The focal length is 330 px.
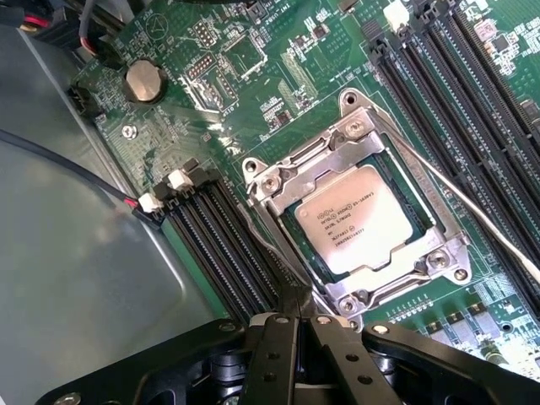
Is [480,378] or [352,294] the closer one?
[480,378]

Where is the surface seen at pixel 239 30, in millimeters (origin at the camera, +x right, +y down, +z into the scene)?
(-14, -83, 156)

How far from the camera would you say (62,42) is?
0.155m

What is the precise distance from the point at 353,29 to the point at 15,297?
0.164 meters

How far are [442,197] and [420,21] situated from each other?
7.3cm

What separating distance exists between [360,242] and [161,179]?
0.108 meters

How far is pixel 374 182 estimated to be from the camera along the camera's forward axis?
0.146 m

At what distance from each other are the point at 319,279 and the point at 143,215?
9.5cm

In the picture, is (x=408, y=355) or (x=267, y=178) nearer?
(x=408, y=355)

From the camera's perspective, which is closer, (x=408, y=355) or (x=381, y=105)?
(x=408, y=355)

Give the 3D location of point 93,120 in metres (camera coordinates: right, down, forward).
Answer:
(-0.097, -0.047, 0.182)

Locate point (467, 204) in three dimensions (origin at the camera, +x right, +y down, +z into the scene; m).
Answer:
(0.085, -0.001, 0.141)

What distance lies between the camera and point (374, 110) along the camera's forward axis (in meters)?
0.145

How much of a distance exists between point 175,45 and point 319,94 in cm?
7.6

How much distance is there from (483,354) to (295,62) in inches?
6.39

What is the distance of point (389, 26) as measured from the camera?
0.130 metres

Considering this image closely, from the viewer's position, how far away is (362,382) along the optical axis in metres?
0.077

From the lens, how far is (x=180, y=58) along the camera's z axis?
0.165 meters

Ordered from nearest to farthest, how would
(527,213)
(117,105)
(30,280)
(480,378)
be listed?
(480,378), (30,280), (527,213), (117,105)

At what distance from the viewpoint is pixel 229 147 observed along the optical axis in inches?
6.57

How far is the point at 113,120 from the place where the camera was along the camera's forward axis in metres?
0.179

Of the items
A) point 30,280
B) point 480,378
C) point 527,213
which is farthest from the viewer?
point 527,213

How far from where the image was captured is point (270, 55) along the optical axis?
0.155 m
